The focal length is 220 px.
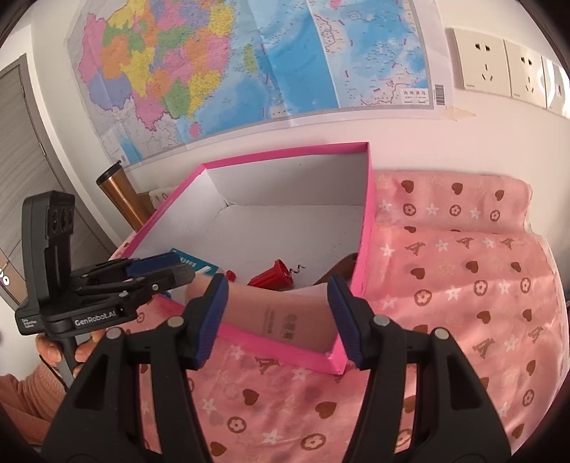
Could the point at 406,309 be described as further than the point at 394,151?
No

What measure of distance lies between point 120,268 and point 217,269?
0.12m

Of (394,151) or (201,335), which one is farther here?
(394,151)

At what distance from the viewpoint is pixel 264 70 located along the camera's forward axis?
259mm

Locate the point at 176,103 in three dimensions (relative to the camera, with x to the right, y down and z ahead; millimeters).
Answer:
(-197, -238, 353)

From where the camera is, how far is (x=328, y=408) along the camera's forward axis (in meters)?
0.14

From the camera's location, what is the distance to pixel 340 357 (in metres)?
0.13

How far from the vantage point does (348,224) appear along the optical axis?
0.987 feet

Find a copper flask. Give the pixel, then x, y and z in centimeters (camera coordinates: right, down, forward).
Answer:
[119,197], at (-39.8, -6.8, 45.3)

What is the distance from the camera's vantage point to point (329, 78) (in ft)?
0.78

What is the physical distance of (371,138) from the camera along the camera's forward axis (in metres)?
0.27

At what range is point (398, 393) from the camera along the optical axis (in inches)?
1.62

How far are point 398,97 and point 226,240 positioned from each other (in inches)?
13.46

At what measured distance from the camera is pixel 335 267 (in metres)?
0.25

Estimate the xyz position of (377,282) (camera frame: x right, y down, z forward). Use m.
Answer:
(0.117, 0.068, 0.228)

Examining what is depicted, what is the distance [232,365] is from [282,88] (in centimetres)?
36.2

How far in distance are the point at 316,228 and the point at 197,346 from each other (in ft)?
0.88

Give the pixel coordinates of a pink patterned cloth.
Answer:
(463,303)

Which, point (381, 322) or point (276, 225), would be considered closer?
point (381, 322)
